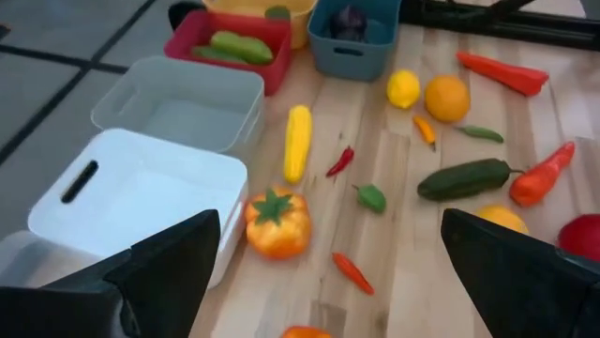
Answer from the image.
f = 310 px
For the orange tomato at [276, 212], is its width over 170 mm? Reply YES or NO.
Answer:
NO
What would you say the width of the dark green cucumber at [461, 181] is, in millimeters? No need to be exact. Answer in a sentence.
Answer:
From the image, the width of the dark green cucumber at [461, 181] is estimated at 42 mm.
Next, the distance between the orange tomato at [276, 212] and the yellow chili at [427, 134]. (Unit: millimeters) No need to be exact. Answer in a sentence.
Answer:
The real-world distance between the orange tomato at [276, 212] and the yellow chili at [427, 134] is approximately 262 mm.
